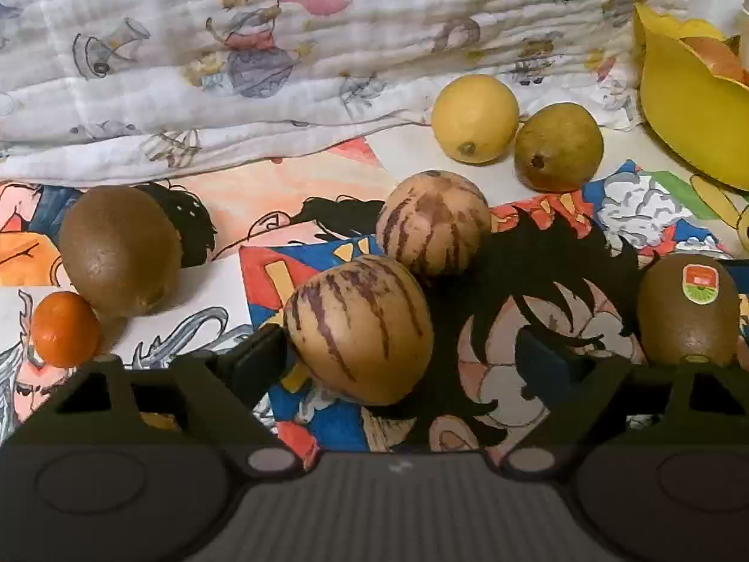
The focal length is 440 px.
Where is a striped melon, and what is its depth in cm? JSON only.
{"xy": [359, 329], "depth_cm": 13.7}
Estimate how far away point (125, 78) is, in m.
0.196
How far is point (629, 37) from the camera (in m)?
0.350
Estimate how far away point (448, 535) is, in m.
0.042
